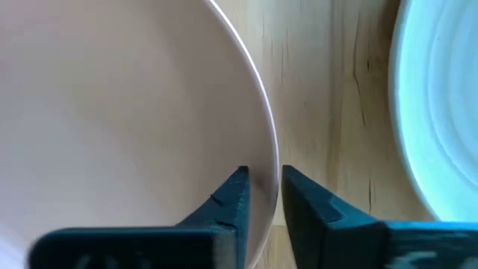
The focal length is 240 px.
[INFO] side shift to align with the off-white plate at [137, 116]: 6.3 cm to the left
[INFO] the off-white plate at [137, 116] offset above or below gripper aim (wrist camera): 2.2 cm up
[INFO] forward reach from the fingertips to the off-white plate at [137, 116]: 1.8 cm
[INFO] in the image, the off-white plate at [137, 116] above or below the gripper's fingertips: above
